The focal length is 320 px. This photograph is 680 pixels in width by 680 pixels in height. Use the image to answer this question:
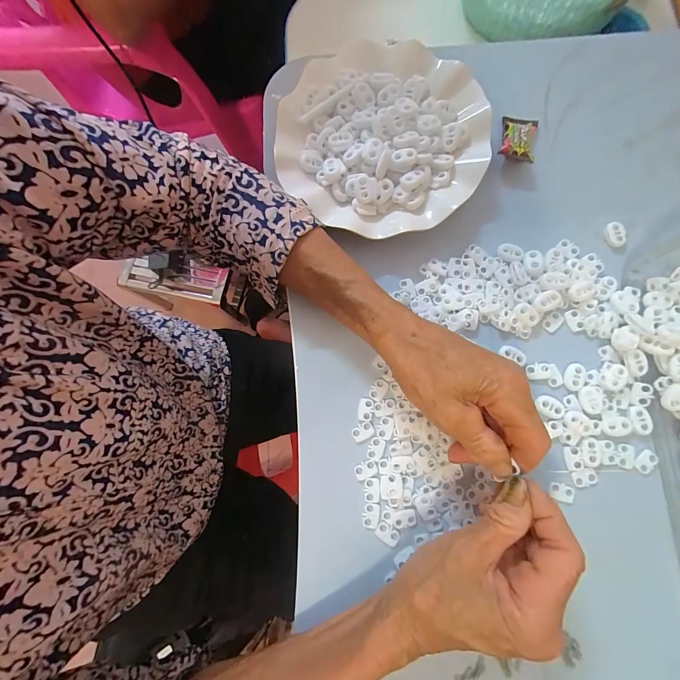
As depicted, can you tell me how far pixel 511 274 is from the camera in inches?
10.88

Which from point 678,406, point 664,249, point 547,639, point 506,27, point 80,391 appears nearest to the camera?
point 547,639

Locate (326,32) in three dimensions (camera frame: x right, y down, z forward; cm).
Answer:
(-2.2, -49.9, 52.2)

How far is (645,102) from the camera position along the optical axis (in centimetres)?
29.8

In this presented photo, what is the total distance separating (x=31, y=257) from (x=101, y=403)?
0.10m

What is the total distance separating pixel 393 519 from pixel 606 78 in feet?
1.44

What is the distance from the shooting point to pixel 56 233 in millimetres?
186

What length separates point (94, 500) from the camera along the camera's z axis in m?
0.22

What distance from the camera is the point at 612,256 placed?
0.28m

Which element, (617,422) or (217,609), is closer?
(617,422)

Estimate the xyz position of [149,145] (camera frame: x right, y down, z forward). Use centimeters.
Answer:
(-13.6, -13.9, 23.0)

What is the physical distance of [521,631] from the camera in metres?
0.16

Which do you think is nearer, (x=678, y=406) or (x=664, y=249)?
(x=678, y=406)

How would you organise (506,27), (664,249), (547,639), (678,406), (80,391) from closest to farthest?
(547,639)
(80,391)
(678,406)
(664,249)
(506,27)

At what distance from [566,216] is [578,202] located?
0.02 m

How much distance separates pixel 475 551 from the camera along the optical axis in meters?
0.18

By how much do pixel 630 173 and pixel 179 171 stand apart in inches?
15.08

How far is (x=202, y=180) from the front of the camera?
0.802 ft

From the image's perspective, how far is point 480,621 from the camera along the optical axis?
0.559ft

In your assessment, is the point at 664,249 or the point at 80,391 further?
the point at 664,249

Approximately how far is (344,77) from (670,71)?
1.013 ft

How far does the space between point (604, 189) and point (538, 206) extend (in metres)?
0.06

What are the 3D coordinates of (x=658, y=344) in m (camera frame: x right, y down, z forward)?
(0.243, 0.003, 0.246)
